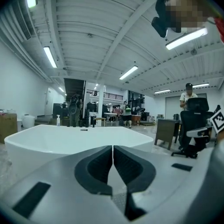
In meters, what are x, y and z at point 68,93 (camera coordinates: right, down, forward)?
(-2.933, -1.271, 3.953)

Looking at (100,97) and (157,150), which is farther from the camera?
(100,97)

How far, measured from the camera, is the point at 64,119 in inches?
114.25

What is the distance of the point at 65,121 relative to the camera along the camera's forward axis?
2837 mm

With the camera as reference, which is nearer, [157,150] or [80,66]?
[157,150]

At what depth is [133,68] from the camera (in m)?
2.220

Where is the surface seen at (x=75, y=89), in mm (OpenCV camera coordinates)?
(-2458, -1493, 4002)

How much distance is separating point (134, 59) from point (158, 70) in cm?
106.2

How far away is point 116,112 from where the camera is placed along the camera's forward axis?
171.35 inches

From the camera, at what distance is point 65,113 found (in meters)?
3.079

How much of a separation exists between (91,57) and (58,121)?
2.585m

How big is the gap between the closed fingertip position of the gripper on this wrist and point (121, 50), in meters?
2.683

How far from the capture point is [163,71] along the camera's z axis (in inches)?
89.92

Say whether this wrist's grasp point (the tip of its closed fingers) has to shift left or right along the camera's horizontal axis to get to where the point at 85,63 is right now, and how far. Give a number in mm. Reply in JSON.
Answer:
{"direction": "left", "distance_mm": 1197}

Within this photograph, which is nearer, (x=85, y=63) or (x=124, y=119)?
(x=85, y=63)

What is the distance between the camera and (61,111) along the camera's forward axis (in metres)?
3.009

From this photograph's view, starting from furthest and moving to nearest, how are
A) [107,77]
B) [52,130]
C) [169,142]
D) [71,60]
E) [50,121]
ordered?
[107,77] → [50,121] → [71,60] → [169,142] → [52,130]

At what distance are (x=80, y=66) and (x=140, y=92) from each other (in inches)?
176.91

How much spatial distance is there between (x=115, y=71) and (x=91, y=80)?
152.2 centimetres

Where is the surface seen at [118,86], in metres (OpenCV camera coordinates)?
(0.460, -1.740, 4.300)

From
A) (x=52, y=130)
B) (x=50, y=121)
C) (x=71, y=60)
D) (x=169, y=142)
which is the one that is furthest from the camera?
(x=50, y=121)

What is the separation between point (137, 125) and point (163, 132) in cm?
345.3

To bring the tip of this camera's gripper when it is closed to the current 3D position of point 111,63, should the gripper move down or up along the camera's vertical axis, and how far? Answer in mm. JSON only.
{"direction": "up", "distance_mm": 2134}

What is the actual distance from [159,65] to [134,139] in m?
2.963

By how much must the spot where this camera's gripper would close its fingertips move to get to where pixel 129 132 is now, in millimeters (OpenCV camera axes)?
(279, 277, 916)

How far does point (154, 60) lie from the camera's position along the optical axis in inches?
74.48

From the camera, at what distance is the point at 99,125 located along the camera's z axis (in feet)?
12.072
